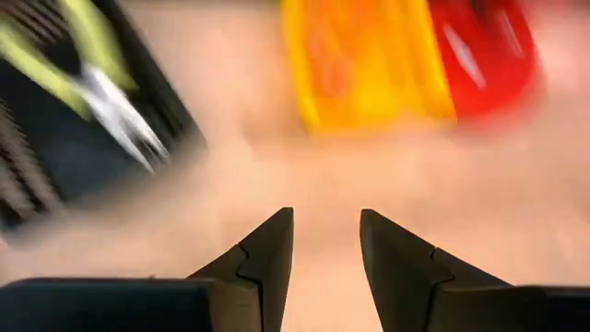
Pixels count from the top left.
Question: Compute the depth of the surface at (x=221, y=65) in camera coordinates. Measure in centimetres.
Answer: Approximately 25.7 cm.

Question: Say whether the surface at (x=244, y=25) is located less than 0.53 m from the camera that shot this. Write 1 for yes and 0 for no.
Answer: 1

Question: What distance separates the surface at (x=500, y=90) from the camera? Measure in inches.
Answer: Roughly 11.1 in from the viewpoint.

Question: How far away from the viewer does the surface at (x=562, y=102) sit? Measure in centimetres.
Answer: Roughly 33.3 cm.

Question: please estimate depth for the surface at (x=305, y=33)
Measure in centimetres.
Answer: 26.8 cm from the camera.

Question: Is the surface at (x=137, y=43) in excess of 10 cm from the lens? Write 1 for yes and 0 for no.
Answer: 1

